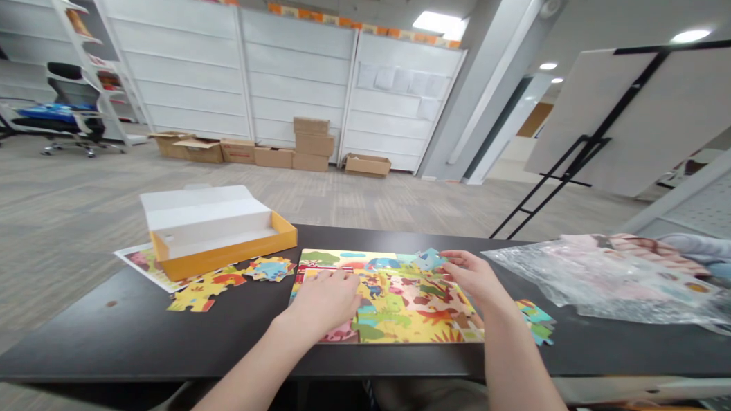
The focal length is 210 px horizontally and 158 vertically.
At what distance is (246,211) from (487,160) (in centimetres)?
351.5

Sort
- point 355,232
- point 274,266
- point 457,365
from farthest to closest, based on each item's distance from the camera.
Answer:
point 355,232, point 274,266, point 457,365

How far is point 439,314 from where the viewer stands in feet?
1.085

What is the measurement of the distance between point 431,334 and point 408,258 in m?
0.197

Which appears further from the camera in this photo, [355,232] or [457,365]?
[355,232]

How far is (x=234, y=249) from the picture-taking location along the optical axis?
1.180 feet

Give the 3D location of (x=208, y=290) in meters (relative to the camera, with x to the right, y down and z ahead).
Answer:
(-0.248, 0.176, 0.306)

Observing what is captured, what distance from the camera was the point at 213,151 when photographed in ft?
8.092

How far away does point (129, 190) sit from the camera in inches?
60.47

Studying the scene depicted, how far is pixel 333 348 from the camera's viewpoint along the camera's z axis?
0.255 metres

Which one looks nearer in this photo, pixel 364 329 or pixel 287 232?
pixel 364 329

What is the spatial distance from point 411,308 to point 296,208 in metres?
1.540

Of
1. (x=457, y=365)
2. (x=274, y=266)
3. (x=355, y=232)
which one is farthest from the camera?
(x=355, y=232)

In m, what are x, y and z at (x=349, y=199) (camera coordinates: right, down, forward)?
(-0.158, -0.064, 2.066)

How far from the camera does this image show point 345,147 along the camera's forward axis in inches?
117.68

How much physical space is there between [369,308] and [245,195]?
46.0 centimetres

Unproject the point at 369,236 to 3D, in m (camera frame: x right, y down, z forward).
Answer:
(0.031, 0.321, 1.621)

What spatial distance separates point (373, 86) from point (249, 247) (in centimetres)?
288.6

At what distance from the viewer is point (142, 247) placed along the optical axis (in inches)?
14.74

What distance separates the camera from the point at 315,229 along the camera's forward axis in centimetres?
150.3

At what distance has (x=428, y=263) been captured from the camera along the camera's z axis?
16.08 inches

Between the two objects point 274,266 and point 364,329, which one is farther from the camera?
point 274,266

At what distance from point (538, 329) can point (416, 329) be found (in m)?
0.218
